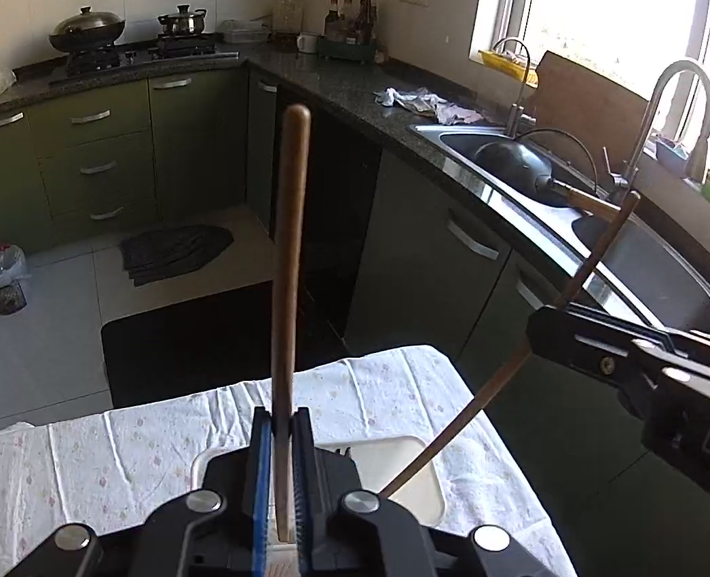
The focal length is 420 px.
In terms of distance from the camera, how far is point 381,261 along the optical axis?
1.071m

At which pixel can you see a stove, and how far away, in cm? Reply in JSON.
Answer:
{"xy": [120, 57], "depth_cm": 132.7}

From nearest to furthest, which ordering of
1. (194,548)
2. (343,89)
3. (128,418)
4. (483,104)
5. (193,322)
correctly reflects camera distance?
(194,548) → (128,418) → (343,89) → (483,104) → (193,322)

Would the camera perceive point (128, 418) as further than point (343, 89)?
No

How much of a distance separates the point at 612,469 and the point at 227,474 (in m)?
0.706

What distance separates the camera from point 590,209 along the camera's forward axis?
761 millimetres

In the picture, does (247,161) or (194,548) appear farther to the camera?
(247,161)

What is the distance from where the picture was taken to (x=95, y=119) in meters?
1.247

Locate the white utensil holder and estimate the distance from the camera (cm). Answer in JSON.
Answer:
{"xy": [424, 495], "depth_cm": 22.7}

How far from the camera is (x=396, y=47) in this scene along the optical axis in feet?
5.030

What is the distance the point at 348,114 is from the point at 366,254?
0.371m

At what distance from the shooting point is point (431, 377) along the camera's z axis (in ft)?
1.636

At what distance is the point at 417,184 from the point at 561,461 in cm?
61.5

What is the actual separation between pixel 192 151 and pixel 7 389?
1188 mm

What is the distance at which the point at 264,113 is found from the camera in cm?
143.4

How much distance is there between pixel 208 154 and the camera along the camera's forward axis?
5.352 ft

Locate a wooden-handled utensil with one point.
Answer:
(290, 294)

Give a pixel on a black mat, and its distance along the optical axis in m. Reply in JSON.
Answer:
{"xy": [181, 335], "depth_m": 1.354}

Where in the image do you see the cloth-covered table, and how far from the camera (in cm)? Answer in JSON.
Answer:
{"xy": [120, 457], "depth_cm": 34.1}

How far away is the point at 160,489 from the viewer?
0.329 meters

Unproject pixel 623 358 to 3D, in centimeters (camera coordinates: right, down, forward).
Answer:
(8.0, 1.8, 10.4)

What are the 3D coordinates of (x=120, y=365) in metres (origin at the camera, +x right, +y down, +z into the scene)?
(-0.773, 0.252, 1.213)
